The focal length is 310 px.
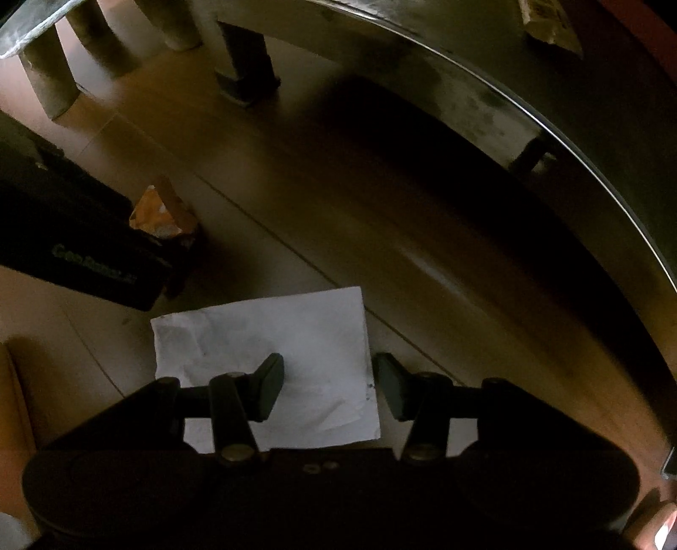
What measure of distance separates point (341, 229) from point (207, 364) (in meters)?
0.116

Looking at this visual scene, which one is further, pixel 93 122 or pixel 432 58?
pixel 93 122

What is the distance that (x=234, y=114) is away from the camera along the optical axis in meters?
0.205

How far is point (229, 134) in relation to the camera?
202mm

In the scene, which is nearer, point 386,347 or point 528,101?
point 528,101

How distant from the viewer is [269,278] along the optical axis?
0.612 ft

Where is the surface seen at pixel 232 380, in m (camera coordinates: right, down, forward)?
(-0.032, 0.029, 0.091)

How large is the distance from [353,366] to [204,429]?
3.84 inches

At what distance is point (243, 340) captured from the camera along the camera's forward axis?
0.584 feet

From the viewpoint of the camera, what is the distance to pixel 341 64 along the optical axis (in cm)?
12.3

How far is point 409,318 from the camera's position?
7.27 inches

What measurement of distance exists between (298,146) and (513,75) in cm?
14.8

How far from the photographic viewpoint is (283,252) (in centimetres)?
18.9

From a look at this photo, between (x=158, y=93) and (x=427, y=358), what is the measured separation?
30.5 cm

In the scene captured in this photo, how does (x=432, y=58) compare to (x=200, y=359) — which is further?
(x=200, y=359)

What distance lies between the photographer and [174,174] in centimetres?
19.7

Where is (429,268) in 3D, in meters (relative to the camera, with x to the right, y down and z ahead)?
(0.058, -0.012, 0.188)
